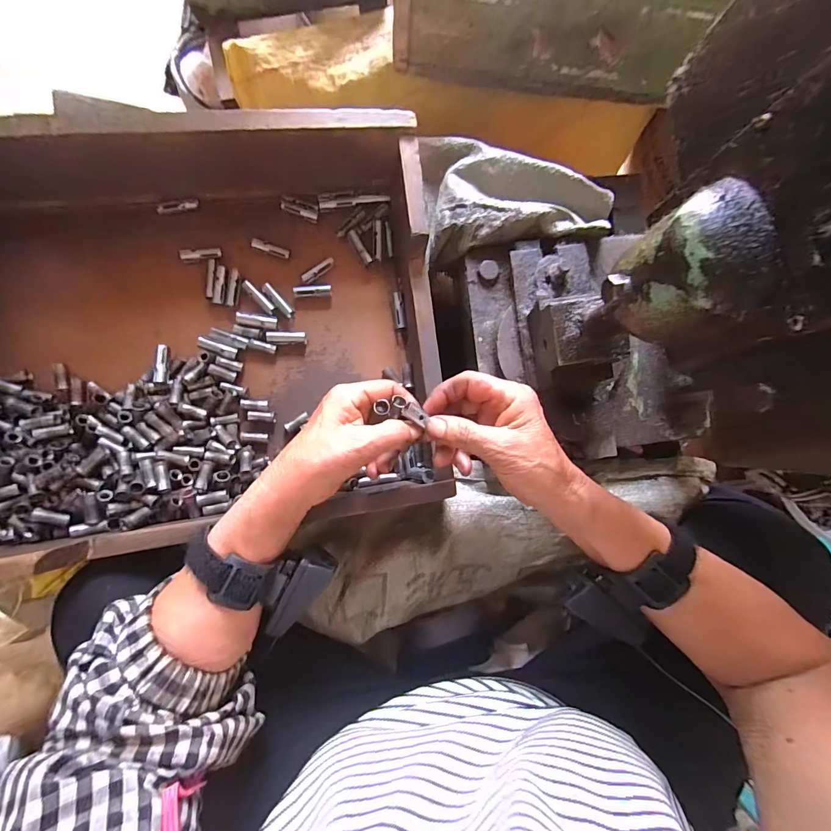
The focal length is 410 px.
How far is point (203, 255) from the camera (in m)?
0.386
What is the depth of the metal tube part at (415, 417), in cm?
30.7
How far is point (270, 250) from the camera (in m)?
0.396
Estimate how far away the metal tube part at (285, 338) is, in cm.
39.7
